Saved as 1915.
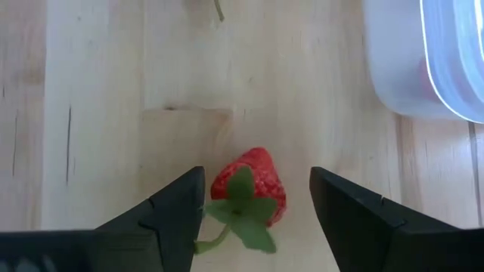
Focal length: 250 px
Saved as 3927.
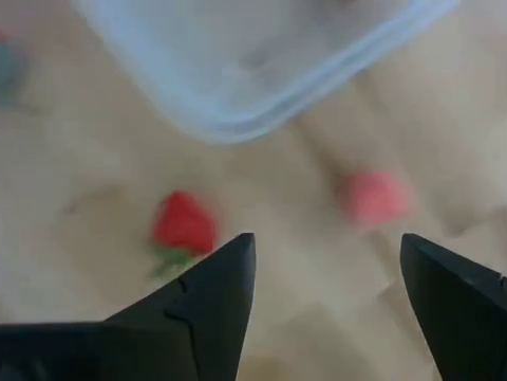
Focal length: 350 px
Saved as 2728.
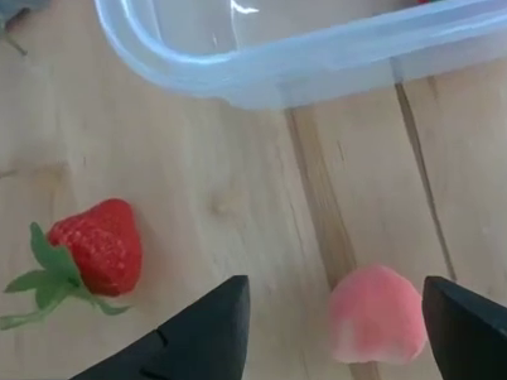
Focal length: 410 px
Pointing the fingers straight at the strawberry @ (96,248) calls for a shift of 7.9 cm to the left and 0.2 cm up.
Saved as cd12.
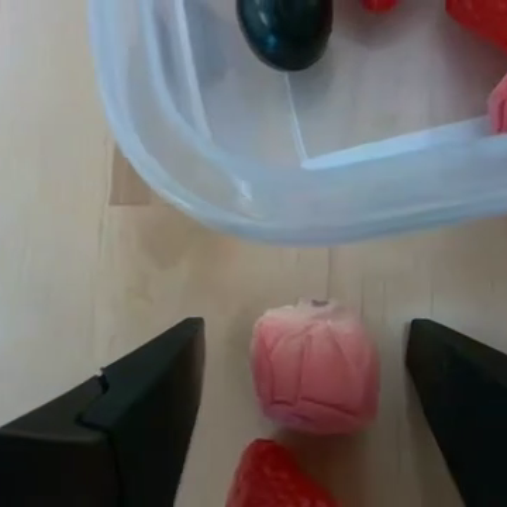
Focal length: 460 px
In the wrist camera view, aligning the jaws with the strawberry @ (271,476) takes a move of 0.9 cm to the left and 2.3 cm down.
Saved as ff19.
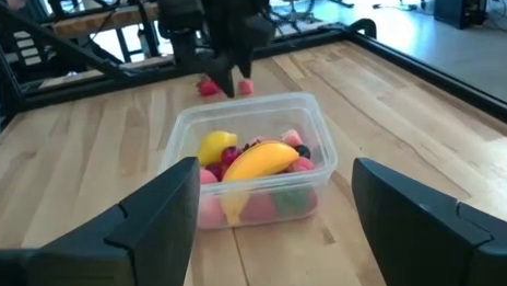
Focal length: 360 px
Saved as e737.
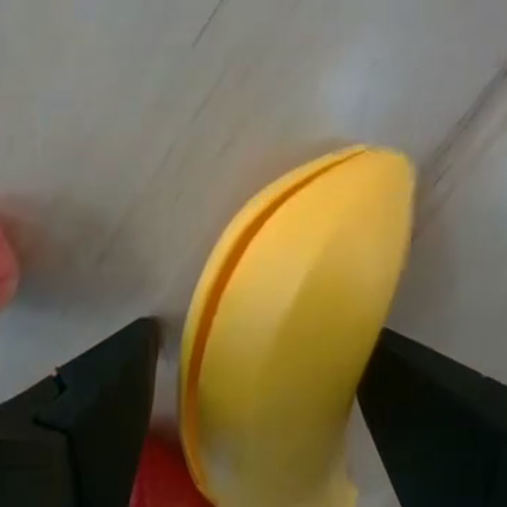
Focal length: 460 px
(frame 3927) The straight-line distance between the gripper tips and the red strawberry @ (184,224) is 9.0 cm.
